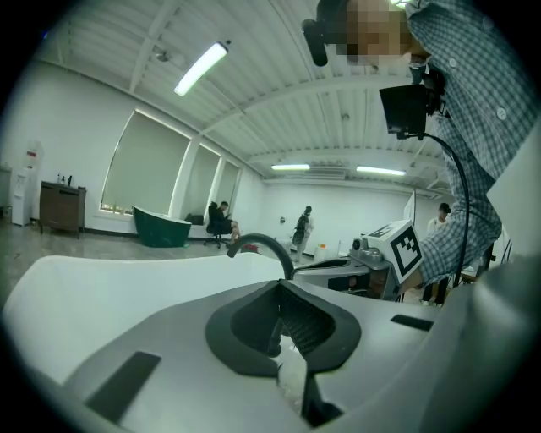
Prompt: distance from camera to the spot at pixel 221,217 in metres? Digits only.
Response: 3.48

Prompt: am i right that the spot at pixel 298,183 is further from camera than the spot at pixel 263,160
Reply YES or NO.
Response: YES.

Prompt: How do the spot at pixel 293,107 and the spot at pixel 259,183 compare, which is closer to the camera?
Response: spot at pixel 293,107

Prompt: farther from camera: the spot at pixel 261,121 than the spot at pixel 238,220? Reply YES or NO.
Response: NO.

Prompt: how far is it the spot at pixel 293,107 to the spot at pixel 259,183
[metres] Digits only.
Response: 3.41

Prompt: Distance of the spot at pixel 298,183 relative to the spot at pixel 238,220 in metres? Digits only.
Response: 2.60

